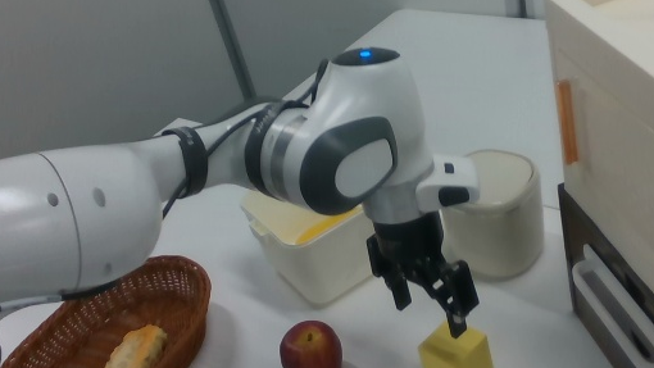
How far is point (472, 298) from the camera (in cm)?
86.0
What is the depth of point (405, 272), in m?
0.90
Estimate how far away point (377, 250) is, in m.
0.93
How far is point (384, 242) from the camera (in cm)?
85.1
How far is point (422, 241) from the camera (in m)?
0.84
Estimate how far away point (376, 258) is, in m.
0.94
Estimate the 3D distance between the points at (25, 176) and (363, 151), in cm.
29.5
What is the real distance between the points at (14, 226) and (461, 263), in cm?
46.9
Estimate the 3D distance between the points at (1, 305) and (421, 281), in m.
0.46
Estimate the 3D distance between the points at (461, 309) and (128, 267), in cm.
39.0
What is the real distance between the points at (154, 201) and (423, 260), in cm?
35.1
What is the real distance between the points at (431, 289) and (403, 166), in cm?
16.2
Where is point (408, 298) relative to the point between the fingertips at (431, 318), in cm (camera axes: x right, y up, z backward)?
-2.6, 1.9, -3.2
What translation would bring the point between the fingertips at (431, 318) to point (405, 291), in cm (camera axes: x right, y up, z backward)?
-3.0, 2.8, -2.6
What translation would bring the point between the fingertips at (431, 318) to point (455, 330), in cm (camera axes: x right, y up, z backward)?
2.5, -0.4, 4.4
